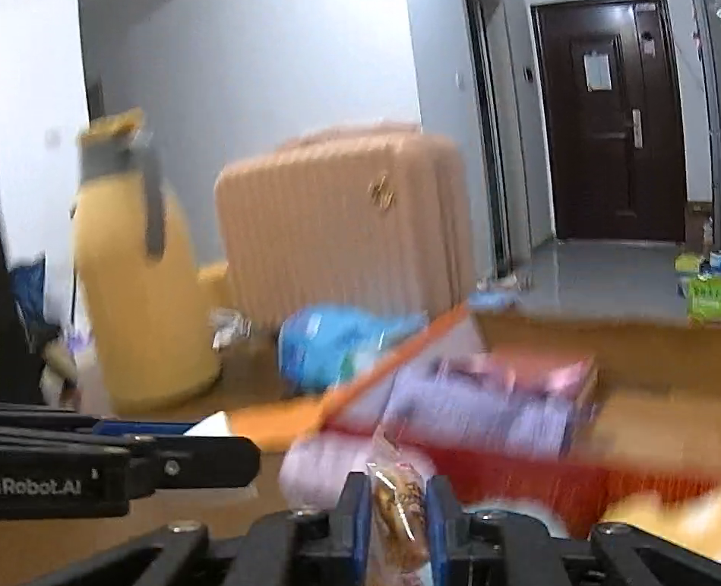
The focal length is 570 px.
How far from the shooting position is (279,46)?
3141mm

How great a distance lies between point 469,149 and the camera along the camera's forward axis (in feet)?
10.941

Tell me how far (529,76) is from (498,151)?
1053 millimetres

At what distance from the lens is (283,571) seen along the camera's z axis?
79 millimetres

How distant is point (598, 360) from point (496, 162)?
11.437 feet

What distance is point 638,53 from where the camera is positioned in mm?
3909

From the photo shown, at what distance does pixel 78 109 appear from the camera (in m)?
2.647

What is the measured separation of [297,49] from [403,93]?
2.458ft

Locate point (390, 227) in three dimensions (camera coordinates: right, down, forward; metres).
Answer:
(0.032, -0.070, 0.599)

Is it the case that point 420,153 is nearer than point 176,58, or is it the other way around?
point 420,153

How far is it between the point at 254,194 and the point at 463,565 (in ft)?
2.080

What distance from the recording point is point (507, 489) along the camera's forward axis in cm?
28.3

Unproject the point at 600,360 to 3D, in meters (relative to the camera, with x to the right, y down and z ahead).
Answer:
(0.207, 0.056, 0.457)

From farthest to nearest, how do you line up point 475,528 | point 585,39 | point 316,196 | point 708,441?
point 585,39 > point 316,196 > point 708,441 > point 475,528

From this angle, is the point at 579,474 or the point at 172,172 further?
the point at 172,172

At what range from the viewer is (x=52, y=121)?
252.6cm

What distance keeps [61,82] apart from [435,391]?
295.7cm

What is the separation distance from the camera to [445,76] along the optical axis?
10.061 feet

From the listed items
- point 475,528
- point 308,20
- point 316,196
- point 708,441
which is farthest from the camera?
point 308,20

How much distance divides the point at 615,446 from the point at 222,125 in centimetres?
356.3

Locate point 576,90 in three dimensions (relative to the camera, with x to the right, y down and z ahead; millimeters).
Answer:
(1762, -1741, 4291)

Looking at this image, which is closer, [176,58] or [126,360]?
[126,360]

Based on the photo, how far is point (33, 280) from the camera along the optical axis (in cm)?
227.1
